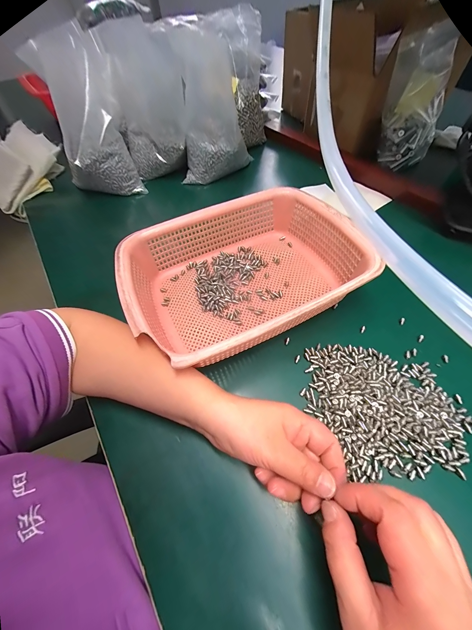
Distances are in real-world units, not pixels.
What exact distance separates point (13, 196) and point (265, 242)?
22.67 inches

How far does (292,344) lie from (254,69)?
582 millimetres

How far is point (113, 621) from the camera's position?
0.545 feet

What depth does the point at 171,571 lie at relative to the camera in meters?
0.199

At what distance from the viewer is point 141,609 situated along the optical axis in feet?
0.595

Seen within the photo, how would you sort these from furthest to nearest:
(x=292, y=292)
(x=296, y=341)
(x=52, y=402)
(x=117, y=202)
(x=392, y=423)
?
(x=117, y=202) > (x=292, y=292) > (x=296, y=341) > (x=392, y=423) > (x=52, y=402)

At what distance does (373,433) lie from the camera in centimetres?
23.9

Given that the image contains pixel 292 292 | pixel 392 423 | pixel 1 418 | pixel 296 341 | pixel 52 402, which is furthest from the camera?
pixel 292 292

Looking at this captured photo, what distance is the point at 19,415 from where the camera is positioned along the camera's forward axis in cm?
19.2

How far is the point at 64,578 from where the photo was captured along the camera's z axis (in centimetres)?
16.0

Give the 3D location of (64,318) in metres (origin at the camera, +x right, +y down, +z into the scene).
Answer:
(-0.185, 0.004, 0.256)

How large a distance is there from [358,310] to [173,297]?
0.258 m

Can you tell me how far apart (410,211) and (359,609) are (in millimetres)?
565

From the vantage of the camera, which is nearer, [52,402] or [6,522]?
[6,522]

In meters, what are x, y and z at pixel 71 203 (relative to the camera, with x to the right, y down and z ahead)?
(-0.430, -0.290, 0.622)

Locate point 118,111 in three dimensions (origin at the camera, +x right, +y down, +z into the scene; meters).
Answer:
(-0.232, -0.401, 0.469)

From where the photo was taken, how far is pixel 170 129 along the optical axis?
0.492 metres

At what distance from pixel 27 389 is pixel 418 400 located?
1.228 ft

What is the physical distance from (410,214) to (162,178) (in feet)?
1.765

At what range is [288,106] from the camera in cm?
69.2

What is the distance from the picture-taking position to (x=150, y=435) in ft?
0.813

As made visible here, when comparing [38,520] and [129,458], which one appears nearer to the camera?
[38,520]

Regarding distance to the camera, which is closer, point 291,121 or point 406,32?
point 406,32
